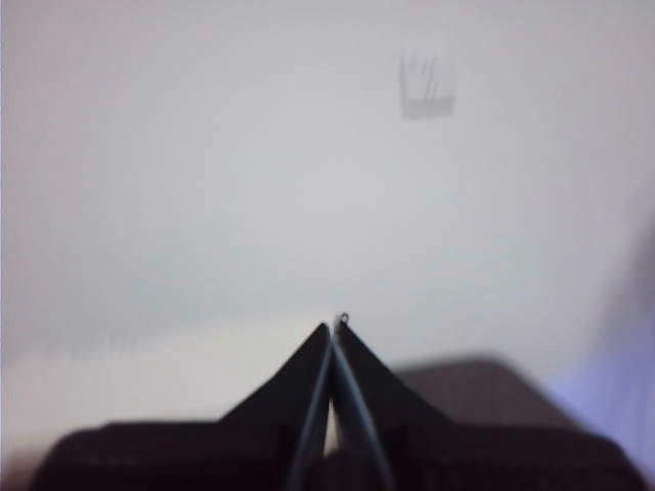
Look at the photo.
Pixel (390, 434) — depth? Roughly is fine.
7 centimetres

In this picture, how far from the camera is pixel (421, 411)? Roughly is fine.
8 centimetres

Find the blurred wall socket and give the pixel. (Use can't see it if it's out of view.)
(428, 85)

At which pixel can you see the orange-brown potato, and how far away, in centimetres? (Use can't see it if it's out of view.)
can't see it

